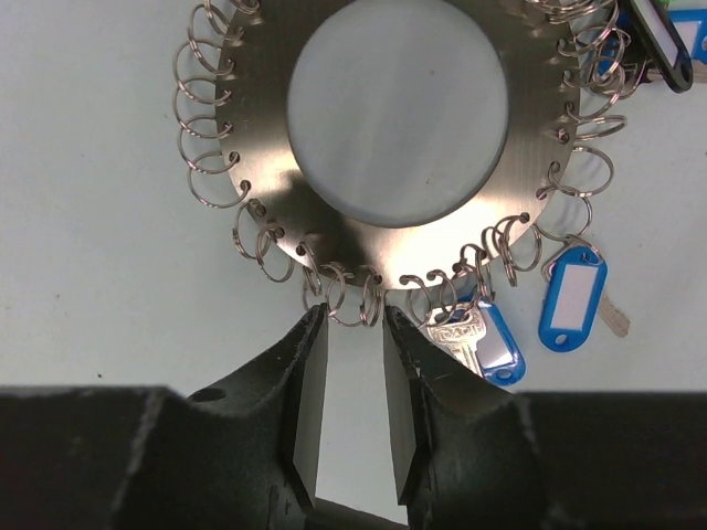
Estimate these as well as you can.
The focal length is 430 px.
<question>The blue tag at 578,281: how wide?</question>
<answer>Around 0.9 in</answer>
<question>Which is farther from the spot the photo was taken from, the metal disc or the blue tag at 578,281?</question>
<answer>The blue tag</answer>
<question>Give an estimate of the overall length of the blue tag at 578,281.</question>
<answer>Around 1.9 in</answer>
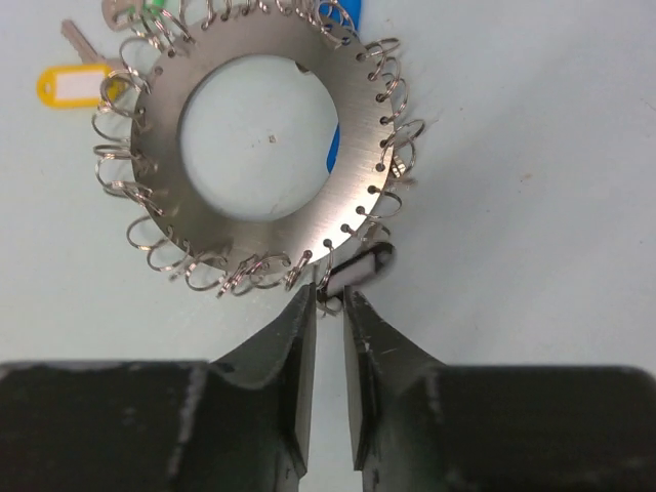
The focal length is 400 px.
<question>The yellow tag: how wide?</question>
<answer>Around 0.9 in</answer>
